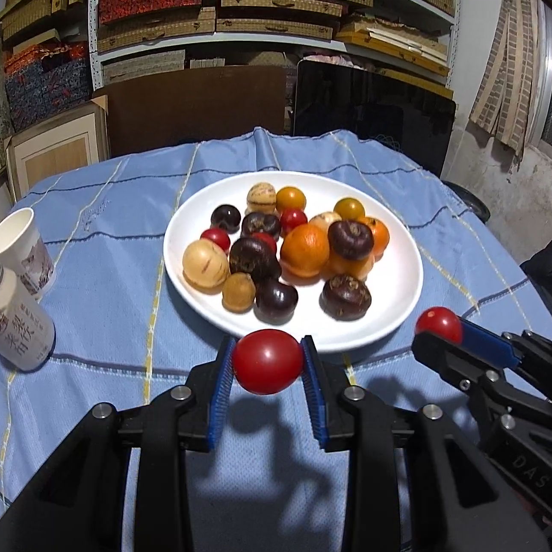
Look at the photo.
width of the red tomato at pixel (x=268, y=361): 3.0 centimetres
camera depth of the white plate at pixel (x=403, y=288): 22.3 centimetres
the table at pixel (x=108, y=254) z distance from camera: 26.1 centimetres
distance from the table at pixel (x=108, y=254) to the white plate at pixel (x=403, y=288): 31.4 centimetres
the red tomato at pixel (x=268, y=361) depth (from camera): 10.0 centimetres
